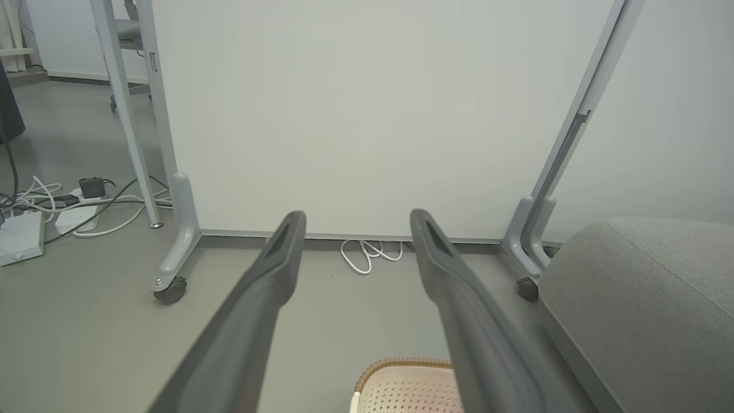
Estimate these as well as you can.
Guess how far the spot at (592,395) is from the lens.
496 millimeters.

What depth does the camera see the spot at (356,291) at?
742 millimeters.

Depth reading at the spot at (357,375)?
550 millimeters.

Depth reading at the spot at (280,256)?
86 millimeters.

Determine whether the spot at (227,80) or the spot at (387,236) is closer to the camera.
The spot at (227,80).

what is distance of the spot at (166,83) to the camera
577 millimeters.

